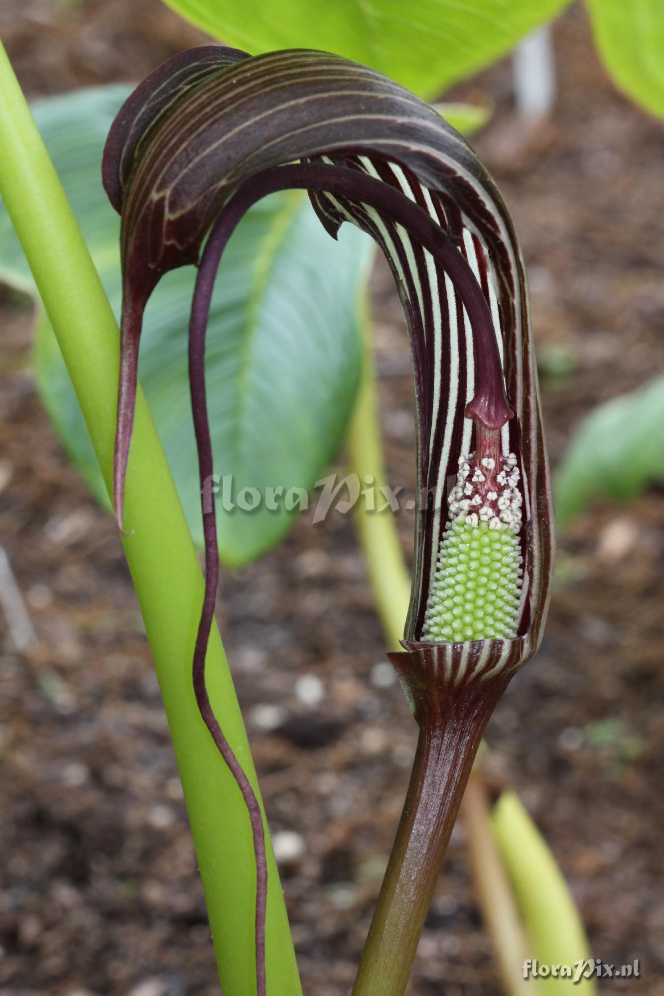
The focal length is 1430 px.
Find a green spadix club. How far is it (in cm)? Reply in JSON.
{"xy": [477, 555], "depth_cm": 28.6}
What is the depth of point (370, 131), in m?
0.26
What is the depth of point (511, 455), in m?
0.28
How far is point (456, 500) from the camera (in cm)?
28.8
